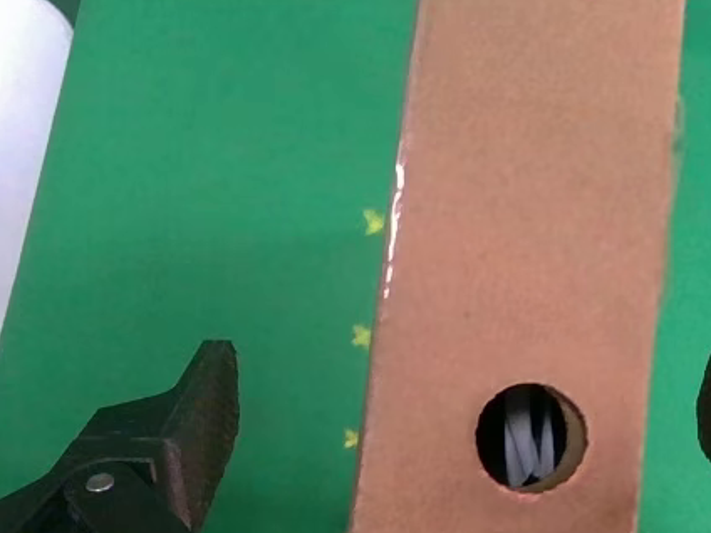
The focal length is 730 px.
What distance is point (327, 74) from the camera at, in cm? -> Around 40.8 cm.
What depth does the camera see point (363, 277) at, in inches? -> Looks like 15.3 in.
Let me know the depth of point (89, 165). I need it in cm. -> I'd say 41.7 cm.
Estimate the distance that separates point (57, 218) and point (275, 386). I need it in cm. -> About 15.0 cm, straight-line.
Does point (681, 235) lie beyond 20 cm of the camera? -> Yes
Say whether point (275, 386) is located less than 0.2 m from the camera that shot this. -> No
